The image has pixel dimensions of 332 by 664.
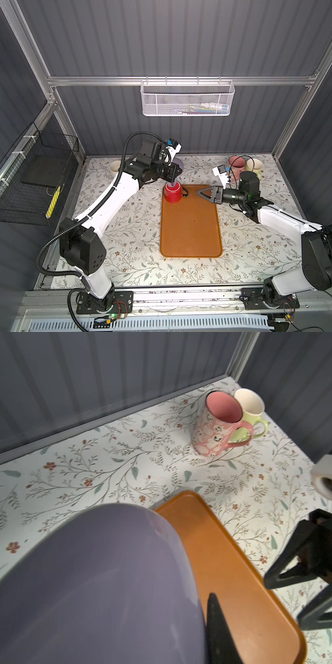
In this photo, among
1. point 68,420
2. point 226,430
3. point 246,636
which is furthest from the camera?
point 68,420

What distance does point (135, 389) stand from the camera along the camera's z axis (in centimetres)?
49.0

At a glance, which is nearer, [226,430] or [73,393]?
[226,430]

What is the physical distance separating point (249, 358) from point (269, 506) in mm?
490

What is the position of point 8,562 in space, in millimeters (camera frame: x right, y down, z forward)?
(-236, 92, 334)

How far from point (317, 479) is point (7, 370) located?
445mm

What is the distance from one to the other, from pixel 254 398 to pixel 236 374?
0.27m

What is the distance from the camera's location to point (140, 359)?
1.432ft

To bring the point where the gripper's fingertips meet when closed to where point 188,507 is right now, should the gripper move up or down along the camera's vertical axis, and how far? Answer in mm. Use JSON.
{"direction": "up", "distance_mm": 31}

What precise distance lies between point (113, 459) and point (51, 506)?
5.57 inches

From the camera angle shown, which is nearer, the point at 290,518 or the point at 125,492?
the point at 125,492

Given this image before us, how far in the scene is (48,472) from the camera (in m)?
0.40

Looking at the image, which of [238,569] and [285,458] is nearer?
[238,569]

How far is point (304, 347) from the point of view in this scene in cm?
45.2

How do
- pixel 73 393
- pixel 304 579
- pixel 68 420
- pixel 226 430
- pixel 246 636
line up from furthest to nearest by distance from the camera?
pixel 68 420, pixel 73 393, pixel 226 430, pixel 246 636, pixel 304 579

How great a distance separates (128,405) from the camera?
516 millimetres

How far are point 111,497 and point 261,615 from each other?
36.3 cm

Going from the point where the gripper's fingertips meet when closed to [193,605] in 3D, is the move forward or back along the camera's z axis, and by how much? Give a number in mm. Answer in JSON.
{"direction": "back", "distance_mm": 22}

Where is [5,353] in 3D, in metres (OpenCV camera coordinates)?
(-0.226, -0.195, 0.315)

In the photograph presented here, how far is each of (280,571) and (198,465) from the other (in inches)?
12.72

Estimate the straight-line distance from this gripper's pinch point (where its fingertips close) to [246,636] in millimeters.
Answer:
318

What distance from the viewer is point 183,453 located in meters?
0.46

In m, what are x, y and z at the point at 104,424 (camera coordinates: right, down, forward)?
(-0.139, -0.164, 0.476)

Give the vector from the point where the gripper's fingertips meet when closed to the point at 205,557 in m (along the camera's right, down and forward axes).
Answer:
(0.065, 0.060, 0.273)

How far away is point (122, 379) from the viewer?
45.0 centimetres

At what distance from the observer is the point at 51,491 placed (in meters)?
0.39

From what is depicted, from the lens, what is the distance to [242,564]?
36.7 centimetres
